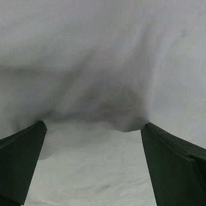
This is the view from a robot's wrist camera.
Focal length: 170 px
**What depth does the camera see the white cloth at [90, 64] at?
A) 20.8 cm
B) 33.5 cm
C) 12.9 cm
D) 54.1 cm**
C

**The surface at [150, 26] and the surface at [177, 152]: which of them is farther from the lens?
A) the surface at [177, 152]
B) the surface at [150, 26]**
B

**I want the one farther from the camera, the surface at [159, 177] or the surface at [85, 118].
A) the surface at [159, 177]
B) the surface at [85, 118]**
B

